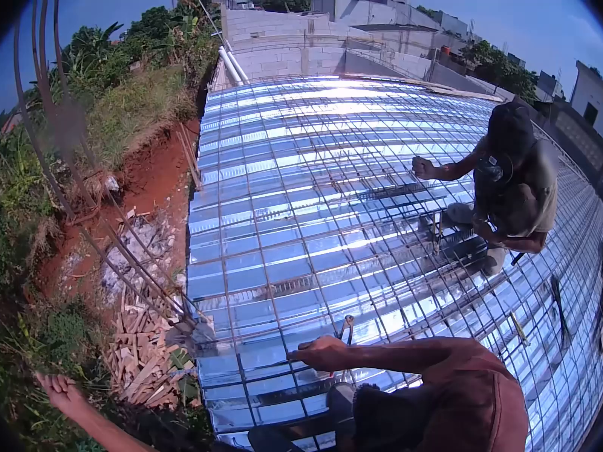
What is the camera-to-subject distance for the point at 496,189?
690mm

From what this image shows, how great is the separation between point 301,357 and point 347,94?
2.219 m

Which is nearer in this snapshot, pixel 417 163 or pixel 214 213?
pixel 417 163

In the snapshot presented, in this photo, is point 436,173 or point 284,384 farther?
point 436,173

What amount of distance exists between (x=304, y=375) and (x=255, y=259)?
448mm

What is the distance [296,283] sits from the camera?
2.595ft

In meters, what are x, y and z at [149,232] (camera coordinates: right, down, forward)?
(-6.501, 0.277, 8.355)

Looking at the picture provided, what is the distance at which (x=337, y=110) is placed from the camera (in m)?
1.677

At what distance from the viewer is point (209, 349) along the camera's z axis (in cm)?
65.6

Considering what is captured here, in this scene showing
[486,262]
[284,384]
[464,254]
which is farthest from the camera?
[464,254]

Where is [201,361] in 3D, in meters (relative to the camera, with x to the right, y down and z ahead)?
(-0.322, 0.431, 0.597)

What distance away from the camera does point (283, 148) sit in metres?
1.294

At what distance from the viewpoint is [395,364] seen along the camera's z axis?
35.2cm

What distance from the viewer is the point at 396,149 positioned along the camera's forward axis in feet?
4.447

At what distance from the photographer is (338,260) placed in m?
0.881

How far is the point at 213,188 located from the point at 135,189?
378.95 inches

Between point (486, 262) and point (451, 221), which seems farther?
point (451, 221)

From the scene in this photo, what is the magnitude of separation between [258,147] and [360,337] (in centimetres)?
113.5

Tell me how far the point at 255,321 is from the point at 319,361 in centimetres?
35.9

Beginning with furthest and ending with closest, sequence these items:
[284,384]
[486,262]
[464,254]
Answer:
[464,254] → [486,262] → [284,384]

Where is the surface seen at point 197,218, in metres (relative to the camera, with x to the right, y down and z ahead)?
(-0.466, -0.036, 0.970)

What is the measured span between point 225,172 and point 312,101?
1.131 m

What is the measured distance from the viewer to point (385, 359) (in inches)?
14.67
